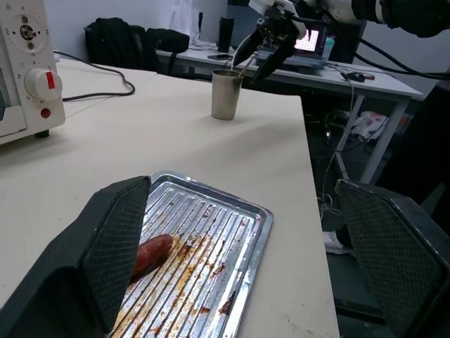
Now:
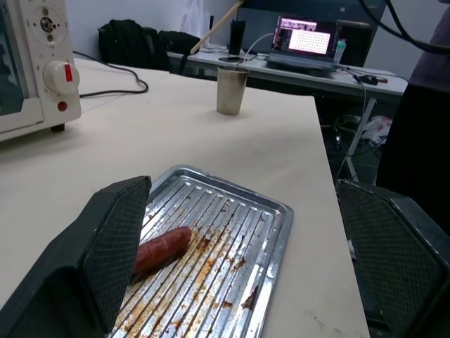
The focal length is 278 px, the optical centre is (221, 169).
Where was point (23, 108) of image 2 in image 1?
[5, 117]
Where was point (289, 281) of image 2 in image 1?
[266, 285]
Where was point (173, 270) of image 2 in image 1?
[153, 278]
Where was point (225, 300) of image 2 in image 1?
[203, 306]
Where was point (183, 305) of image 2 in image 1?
[162, 312]
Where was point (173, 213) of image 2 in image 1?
[155, 220]
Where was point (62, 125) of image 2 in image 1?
[46, 131]
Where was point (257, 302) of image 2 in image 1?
[234, 307]
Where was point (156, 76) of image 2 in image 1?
[143, 77]
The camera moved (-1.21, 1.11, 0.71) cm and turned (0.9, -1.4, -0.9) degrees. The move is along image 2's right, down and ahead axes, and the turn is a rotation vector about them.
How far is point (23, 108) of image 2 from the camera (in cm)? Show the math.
Match in image 1: (5, 117)
Lens distortion: small
Corrected for the turn = (5, 117) rotated by (-0.9, 1.4, 0.9) degrees = (17, 119)
Parallax in y = 119 - 108 = 11 px
Pixels from centre = 119 - 169 = -50 px
Depth = (focal length · move down - pixels from centre · move ahead) / parallax = (278 · 1.11 - (-50) · 0.71) / 11 = (308.58 - (-35.5)) / 11 = 344.08 / 11 = 31.3 cm
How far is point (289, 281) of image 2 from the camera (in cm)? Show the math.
Match in image 1: (266, 285)
Lens distortion: small
Corrected for the turn = (266, 285) rotated by (-0.9, 1.4, 0.9) degrees = (271, 291)
Parallax in x = 271 - 289 = -18 px
Pixels from centre = 271 - 221 = 50 px
Depth = (focal length · move right - pixels from centre · move ahead) / parallax = (278 · (-1.21) - 50 · 0.71) / (-18) = (-336.38 - 35.5) / (-18) = -371.88 / (-18) = 20.7 cm
